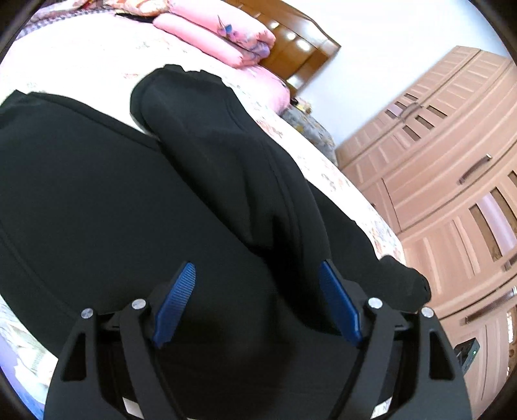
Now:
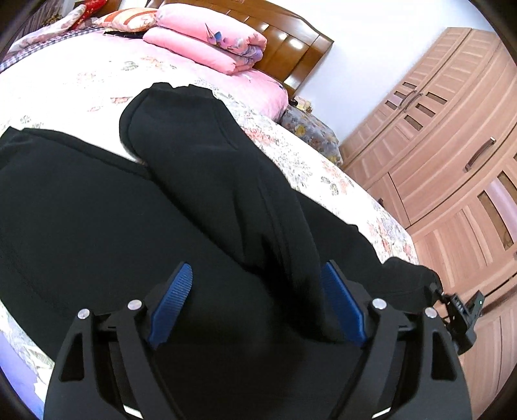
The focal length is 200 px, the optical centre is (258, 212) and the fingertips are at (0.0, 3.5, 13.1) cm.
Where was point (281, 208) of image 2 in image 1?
[295, 194]
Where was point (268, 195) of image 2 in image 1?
[282, 180]
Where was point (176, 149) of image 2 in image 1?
[188, 127]
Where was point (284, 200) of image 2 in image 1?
[298, 187]
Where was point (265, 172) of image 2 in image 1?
[279, 158]
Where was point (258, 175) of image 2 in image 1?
[271, 160]
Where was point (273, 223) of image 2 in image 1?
[288, 206]
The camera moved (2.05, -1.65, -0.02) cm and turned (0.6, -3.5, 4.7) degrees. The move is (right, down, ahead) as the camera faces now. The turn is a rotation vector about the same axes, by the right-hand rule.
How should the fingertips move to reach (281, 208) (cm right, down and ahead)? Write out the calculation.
Match in image 1: (295, 194)
Lens distortion: small
Without the rotation = (295, 194) rotated by (-0.6, 3.5, -4.7) degrees = (306, 192)
Shift in x = 306 - 281 = 25 px
Pixels from centre = 306 - 258 = 48 px
Depth = (focal length * move right - pixels from centre * move ahead) / shift = (200 * 2.05 - 48 * (-0.02)) / 25 = (410 - (-0.96)) / 25 = 410.96 / 25 = 16.4 cm
Right of the camera = (x - centre x) * depth / focal length = (281 - 258) * 16.4 / 200 = 1.9 cm
Down from the camera = (y - centre y) * depth / focal length = (208 - 212) * 16.4 / 200 = -0.3 cm
From the fingertips = (right, down, depth) - fingertips = (1.9, -0.3, 16.4) - (0.0, 3.5, 13.1) = (1.9, -3.8, 3.3) cm
Between the fingers? no
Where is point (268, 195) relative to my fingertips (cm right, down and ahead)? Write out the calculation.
Match in image 1: (282, 180)
Lens distortion: small
Without the rotation = (282, 180) rotated by (-0.6, 3.5, -4.7) degrees = (292, 179)
Shift in x = 292 - 268 = 24 px
Pixels from centre = 292 - 258 = 34 px
Depth = (focal length * move right - pixels from centre * move ahead) / shift = (200 * 2.05 - 34 * (-0.02)) / 24 = (410 - (-0.68)) / 24 = 410.68 / 24 = 17.1 cm
Right of the camera = (x - centre x) * depth / focal length = (268 - 258) * 17.1 / 200 = 0.9 cm
Down from the camera = (y - centre y) * depth / focal length = (195 - 212) * 17.1 / 200 = -1.5 cm
From the fingertips = (right, down, depth) - fingertips = (0.9, -1.5, 17.1) - (0.0, 3.5, 13.1) = (0.9, -5.0, 4.0) cm
Between the fingers? no
